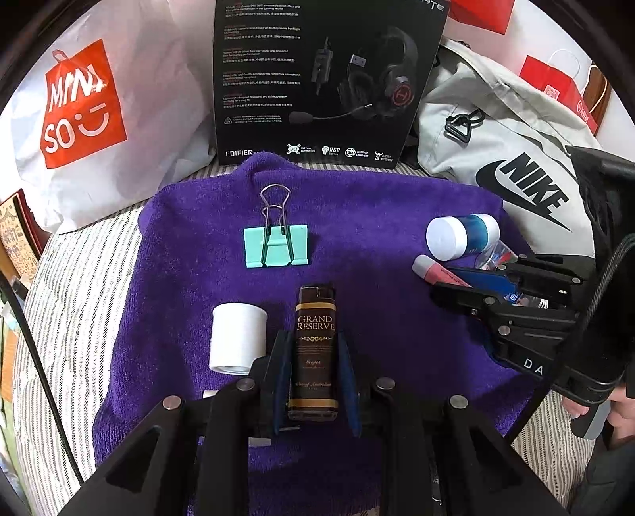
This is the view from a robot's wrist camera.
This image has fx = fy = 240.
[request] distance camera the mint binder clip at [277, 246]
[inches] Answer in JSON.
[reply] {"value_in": 6.1}
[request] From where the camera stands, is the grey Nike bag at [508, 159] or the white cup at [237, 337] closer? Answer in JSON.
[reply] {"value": "white cup"}
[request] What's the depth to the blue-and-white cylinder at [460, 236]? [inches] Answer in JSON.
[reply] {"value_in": 6.3}
